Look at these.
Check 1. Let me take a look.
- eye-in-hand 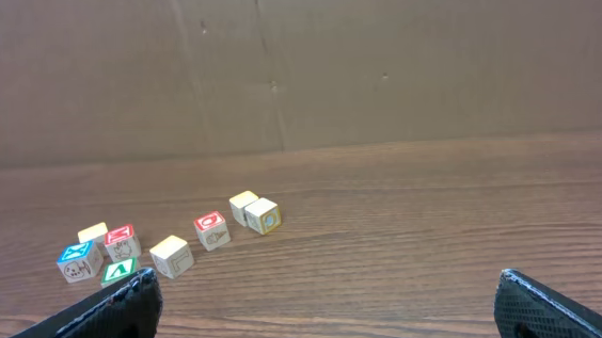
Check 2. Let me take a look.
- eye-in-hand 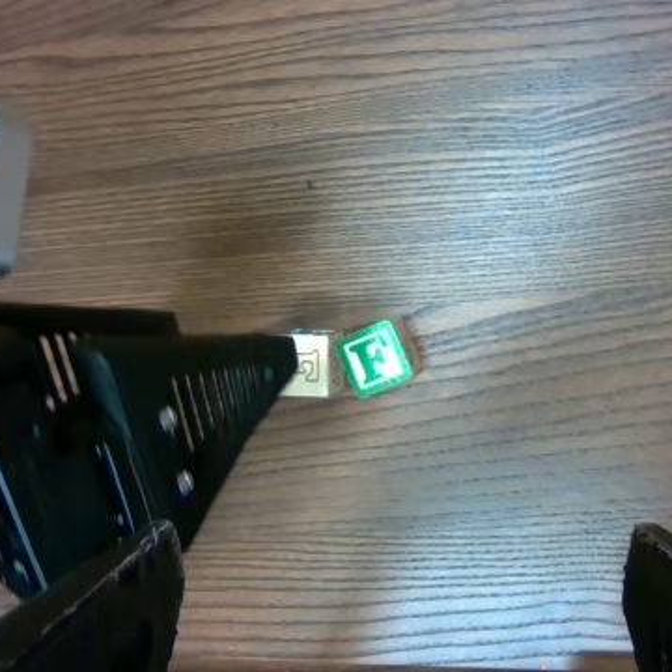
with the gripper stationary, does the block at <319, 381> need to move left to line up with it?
No
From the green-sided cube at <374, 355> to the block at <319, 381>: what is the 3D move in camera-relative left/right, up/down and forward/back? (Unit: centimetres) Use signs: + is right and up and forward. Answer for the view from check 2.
(-2.6, -1.3, 0.7)
